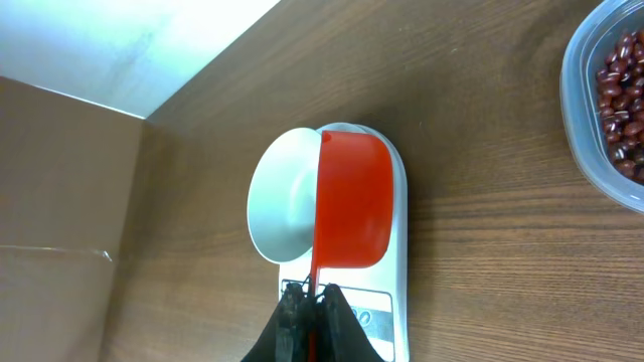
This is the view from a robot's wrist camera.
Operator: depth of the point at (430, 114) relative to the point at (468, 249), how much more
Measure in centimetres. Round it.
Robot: roughly 5 centimetres
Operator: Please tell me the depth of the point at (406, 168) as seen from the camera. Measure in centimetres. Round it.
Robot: roughly 31 centimetres
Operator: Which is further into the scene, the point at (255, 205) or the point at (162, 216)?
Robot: the point at (162, 216)
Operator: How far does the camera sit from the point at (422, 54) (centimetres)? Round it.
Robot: roughly 32 centimetres
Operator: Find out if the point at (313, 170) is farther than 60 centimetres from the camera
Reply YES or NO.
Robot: NO
